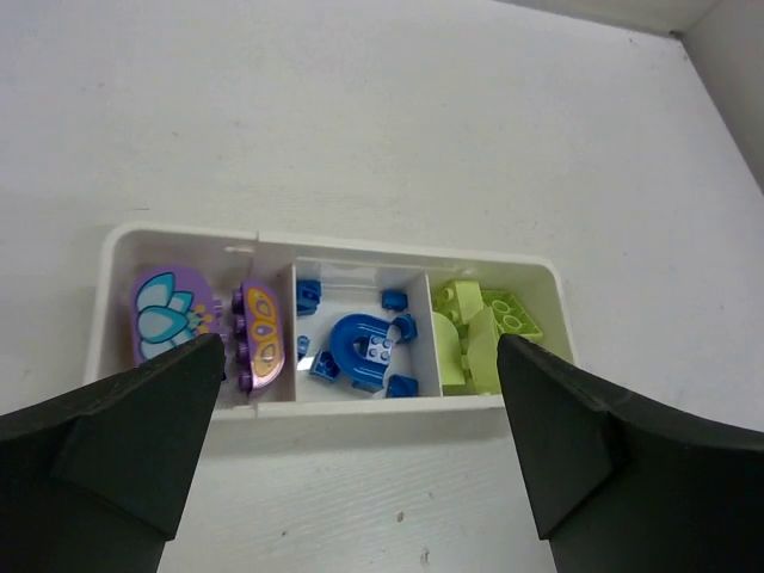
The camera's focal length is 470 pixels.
1. How deep is the white tray at x=353, y=269 relative to the fingertips, in the gripper's pointing direction, in millimetres?
~112mm
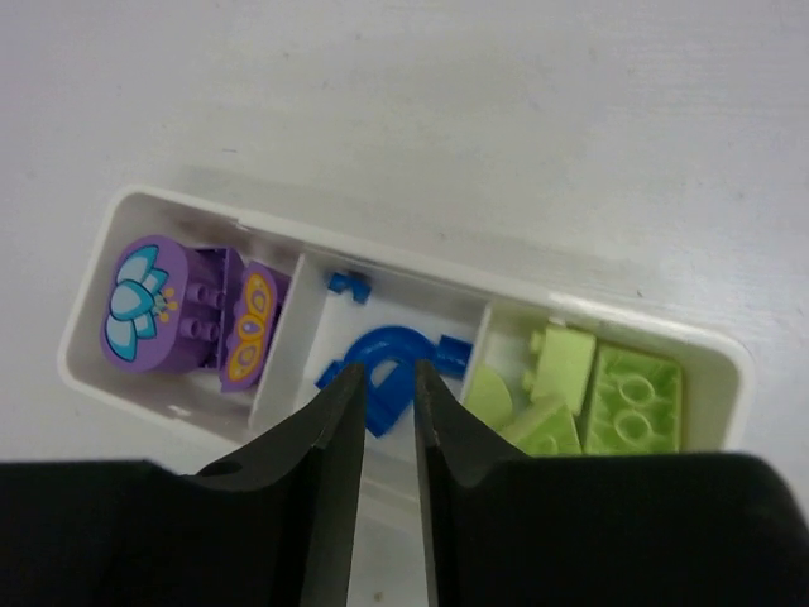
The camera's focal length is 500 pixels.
2. How deep is the blue lego at x=341, y=281 relative to the fingertips, in the gripper's pointing direction, in millimetres?
~82mm
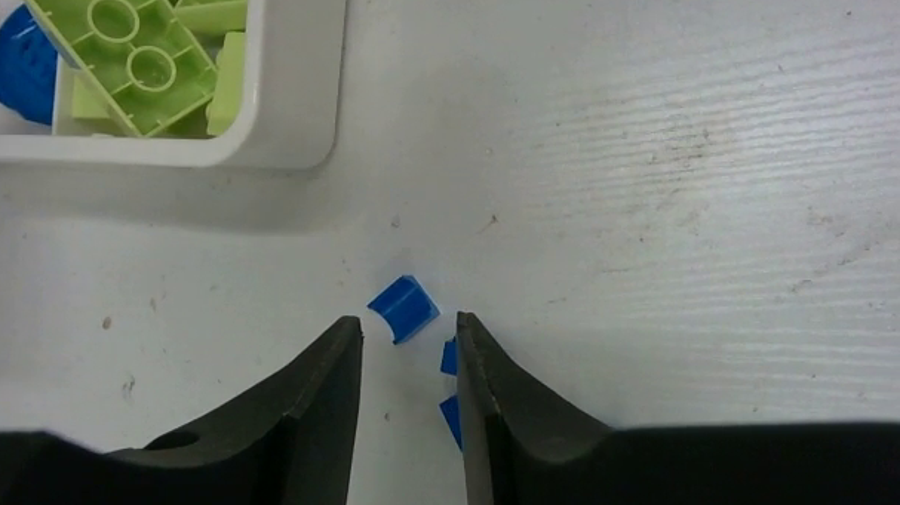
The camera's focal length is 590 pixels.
3. How deep is the tiny blue lego at x=404, y=302 relative to the fingertips, in the gripper's pointing direction, in millimetres?
~25mm
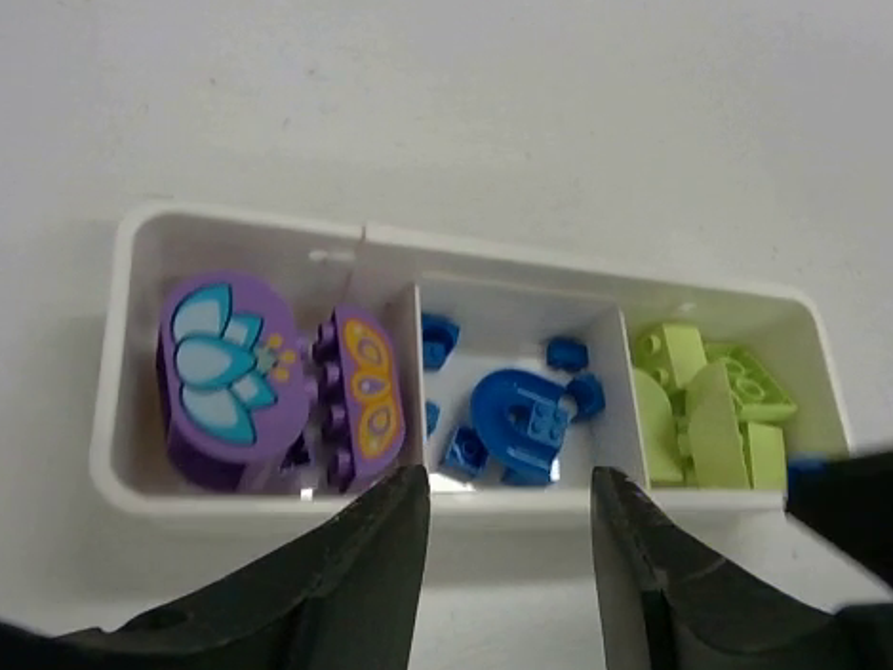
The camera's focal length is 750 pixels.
4. How deep is the tiny blue brick at x=564, y=353 relative to the fingertips, in the gripper's pointing direction, in millimetres?
~139mm
